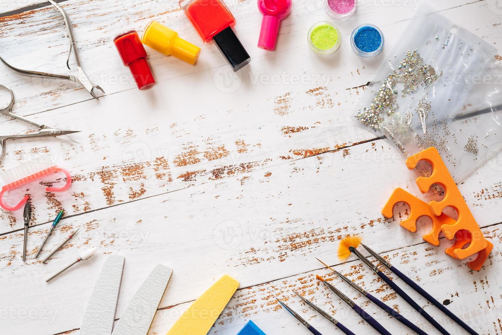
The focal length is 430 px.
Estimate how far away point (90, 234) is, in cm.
35.5
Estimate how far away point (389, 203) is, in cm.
34.8
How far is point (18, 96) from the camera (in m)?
0.36
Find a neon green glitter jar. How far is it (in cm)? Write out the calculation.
Location: (324, 38)
Endpoints: (313, 25), (334, 50)
Size in the image = √((334 − 313)² + (50 − 25)²) = 33 px
True size ≈ 2.7 cm
Depth = focal length × true size ÷ size in the image = 430 × 2.7 ÷ 33 = 35.2 cm
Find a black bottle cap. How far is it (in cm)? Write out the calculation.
Location: (232, 49)
Endpoints: (221, 31), (243, 66)
Size in the image = √((243 − 221)² + (66 − 31)²) = 41 px
True size ≈ 3.3 cm
Depth = focal length × true size ÷ size in the image = 430 × 3.3 ÷ 41 = 34.6 cm
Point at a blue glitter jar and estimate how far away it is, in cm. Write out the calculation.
Location: (367, 40)
Endpoints: (364, 24), (369, 57)
Size in the image = √((369 − 364)² + (57 − 24)²) = 33 px
True size ≈ 2.7 cm
Depth = focal length × true size ÷ size in the image = 430 × 2.7 ÷ 33 = 35.2 cm
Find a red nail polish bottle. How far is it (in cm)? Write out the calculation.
Location: (135, 58)
Endpoints: (123, 32), (148, 88)
Size in the image = √((148 − 123)² + (88 − 32)²) = 61 px
True size ≈ 4.8 cm
Depth = focal length × true size ÷ size in the image = 430 × 4.8 ÷ 61 = 33.8 cm
